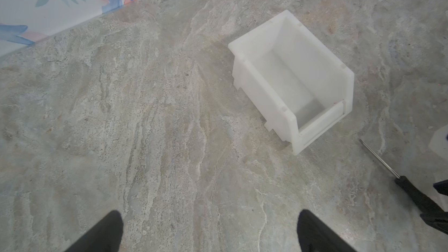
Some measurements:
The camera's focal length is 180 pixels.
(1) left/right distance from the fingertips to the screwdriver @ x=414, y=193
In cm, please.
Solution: 29.1cm to the right, roughly.
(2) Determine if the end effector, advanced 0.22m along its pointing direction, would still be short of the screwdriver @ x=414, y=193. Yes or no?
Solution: No.
